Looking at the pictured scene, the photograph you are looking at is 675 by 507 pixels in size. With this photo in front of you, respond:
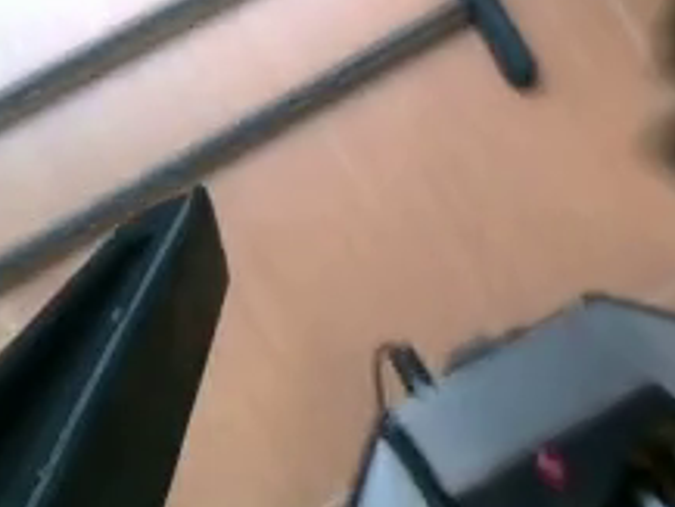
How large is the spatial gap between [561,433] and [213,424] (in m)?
0.434

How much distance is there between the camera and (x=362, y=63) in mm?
1240

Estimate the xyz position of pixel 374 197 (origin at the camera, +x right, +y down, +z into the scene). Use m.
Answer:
(0.049, -0.067, 1.230)

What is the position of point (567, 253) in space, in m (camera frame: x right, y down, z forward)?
(0.283, 0.000, 1.218)

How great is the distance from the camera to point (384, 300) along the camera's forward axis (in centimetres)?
121.8

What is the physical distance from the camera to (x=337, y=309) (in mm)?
1219

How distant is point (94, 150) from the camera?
1241 millimetres

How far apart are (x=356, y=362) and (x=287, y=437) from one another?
0.379ft

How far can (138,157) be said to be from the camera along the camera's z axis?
1.239 m

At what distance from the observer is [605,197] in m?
1.225

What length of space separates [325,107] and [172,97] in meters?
0.175

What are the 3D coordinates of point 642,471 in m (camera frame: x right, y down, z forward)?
(0.313, 0.225, 1.005)

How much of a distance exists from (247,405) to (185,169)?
0.283 metres

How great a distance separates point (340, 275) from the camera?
1.222 m

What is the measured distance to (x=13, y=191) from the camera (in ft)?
4.061

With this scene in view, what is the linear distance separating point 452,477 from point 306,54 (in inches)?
21.81

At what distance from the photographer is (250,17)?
4.105 ft

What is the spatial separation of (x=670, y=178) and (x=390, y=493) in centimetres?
56.0
